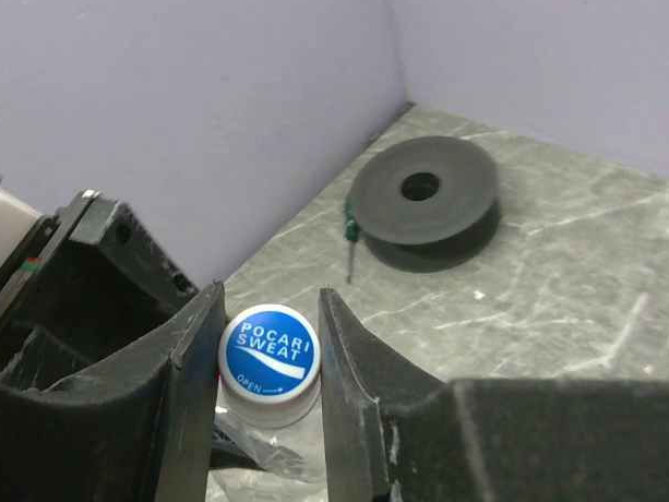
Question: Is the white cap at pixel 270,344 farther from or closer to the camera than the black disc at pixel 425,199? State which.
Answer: closer

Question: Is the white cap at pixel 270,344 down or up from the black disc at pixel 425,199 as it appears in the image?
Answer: down

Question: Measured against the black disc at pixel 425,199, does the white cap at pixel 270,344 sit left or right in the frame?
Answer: left

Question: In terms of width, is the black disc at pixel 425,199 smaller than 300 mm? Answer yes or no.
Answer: yes

